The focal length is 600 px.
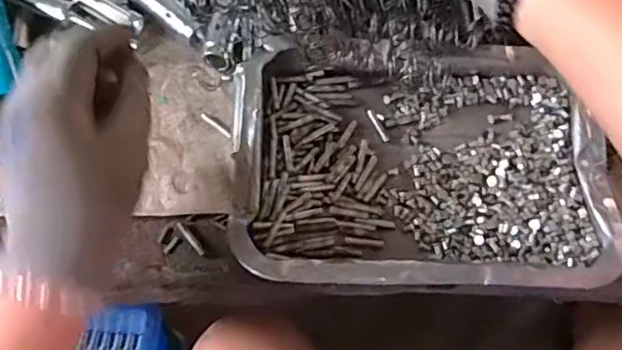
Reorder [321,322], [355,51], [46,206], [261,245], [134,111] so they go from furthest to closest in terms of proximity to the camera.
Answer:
[321,322]
[355,51]
[261,245]
[134,111]
[46,206]

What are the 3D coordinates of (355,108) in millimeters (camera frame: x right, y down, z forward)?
(33, -49, 449)

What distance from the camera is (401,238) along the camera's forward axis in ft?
1.330

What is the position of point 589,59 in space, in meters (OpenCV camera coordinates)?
(0.150, -0.062, 0.325)

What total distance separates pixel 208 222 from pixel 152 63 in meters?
0.145

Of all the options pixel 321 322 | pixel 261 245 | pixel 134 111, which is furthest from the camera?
pixel 321 322

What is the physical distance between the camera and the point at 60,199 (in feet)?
0.997

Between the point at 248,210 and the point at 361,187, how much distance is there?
0.273 feet

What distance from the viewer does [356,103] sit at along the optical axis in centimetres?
45.0

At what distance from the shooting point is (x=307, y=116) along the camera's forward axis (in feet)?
1.419

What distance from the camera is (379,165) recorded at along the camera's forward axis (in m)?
0.433

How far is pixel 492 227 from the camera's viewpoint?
40.4cm

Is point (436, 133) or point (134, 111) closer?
point (134, 111)

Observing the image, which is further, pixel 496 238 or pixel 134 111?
pixel 496 238

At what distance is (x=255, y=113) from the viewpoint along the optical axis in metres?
0.417

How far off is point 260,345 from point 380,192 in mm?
175

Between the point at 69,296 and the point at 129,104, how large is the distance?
4.28 inches

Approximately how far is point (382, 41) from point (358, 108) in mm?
52

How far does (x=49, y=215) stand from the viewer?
0.994 feet

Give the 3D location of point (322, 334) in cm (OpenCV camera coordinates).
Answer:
(1.9, 25.5, 95.4)

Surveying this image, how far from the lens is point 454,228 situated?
40.7 cm

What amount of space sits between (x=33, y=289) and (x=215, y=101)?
0.711ft

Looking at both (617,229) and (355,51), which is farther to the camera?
(355,51)
